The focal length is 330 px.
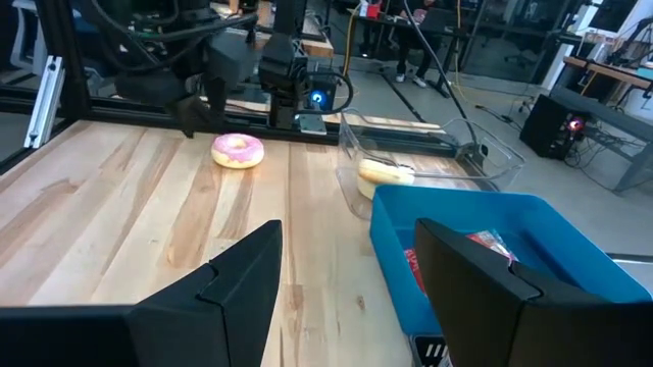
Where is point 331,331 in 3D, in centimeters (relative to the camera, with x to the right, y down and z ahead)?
(0.6, 14.3, 31.4)

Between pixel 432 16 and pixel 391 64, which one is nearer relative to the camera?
pixel 432 16

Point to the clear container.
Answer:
(434, 153)

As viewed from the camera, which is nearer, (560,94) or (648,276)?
(648,276)

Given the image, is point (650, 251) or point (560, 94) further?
point (560, 94)

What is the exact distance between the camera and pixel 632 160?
2.654 metres

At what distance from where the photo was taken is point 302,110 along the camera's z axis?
2.178 ft

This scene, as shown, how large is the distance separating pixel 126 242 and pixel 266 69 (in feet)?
1.129

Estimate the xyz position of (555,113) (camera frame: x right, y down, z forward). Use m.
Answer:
(2.102, -0.617, 2.992)

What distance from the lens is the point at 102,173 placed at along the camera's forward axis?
1.508 feet

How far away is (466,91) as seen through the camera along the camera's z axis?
4.544m

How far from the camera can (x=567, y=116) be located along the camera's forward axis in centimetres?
288.3

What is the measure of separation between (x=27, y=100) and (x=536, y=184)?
2940 millimetres

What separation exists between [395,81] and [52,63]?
428.6 centimetres

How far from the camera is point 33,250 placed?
33.4 centimetres

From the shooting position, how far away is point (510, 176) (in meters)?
0.476

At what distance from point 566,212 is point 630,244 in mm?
365

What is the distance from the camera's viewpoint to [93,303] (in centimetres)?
29.8
